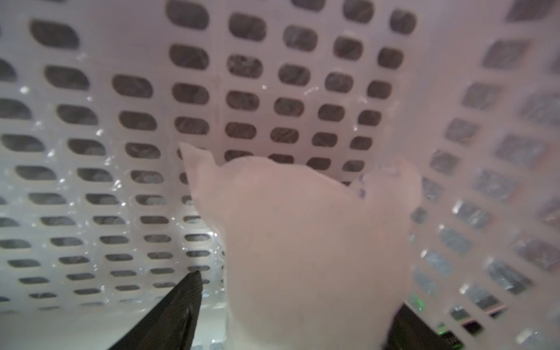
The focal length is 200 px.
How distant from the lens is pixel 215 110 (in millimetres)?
68

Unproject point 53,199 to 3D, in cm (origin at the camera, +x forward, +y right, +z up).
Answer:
(7.3, -8.3, -1.0)

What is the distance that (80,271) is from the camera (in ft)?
0.30

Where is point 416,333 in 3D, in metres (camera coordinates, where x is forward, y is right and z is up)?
(0.059, 0.042, -0.046)

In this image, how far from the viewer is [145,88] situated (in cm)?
6.3

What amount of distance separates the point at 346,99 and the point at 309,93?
0.01 meters

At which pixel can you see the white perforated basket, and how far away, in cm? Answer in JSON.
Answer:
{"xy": [120, 121], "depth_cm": 6.6}

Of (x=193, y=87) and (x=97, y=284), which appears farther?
(x=97, y=284)

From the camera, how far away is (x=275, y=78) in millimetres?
65

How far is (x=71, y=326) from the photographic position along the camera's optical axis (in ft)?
0.35

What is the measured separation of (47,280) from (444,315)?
199mm

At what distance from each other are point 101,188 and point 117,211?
0.01 meters

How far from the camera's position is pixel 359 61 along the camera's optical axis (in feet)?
0.21

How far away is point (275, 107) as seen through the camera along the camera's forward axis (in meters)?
0.07

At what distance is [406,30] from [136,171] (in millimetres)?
106

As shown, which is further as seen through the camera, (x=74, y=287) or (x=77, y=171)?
(x=74, y=287)

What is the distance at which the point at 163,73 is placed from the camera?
0.197ft

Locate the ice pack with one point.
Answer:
(303,241)
